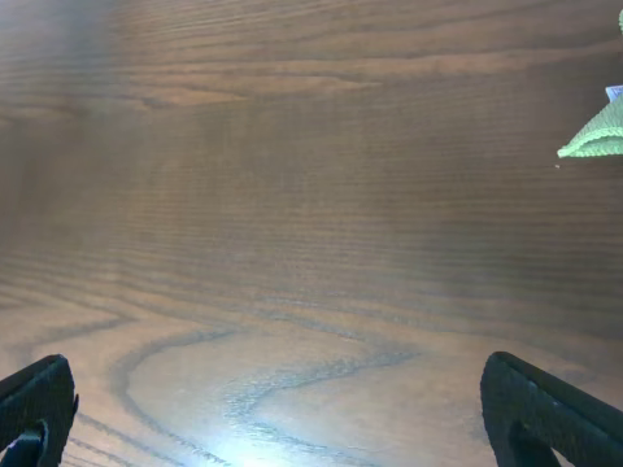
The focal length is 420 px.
- the spot at pixel column 62, row 187 distance from viewpoint: 353 mm
- the spot at pixel column 51, row 127 z-depth: 383 mm
- the spot at pixel column 365, row 375 compared to the spot at pixel column 322, row 213, nearer: the spot at pixel column 365, row 375
- line length the spot at pixel column 365, row 375 to the spot at pixel column 322, row 213: 104 mm
- distance from camera to the spot at pixel column 377, row 197: 273 mm
- distance from camera to the spot at pixel column 449, row 295: 244 mm
- depth to the spot at pixel column 274, row 410: 248 mm
